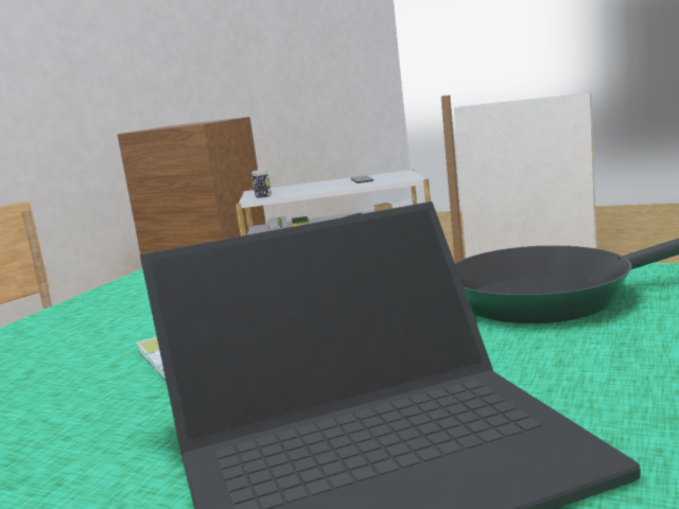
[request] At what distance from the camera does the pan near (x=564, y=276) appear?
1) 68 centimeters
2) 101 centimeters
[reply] 2
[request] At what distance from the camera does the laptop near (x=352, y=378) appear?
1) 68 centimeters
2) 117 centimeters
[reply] 1
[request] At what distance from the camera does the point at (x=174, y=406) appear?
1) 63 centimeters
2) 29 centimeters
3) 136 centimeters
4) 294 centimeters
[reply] 1
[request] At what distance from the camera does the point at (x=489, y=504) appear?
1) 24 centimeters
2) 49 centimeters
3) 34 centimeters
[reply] 2
